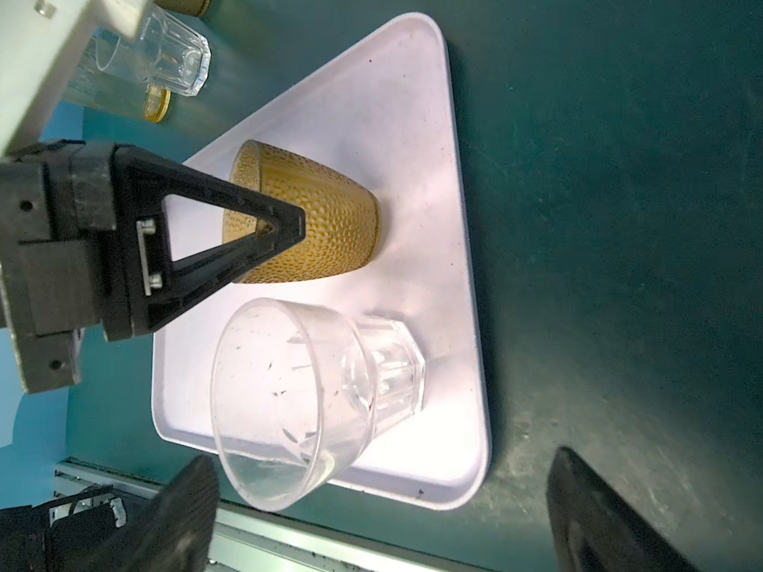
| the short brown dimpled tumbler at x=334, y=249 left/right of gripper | left |
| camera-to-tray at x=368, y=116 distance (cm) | 27.2 |
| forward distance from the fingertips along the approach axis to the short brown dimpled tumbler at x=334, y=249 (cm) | 13.5 |
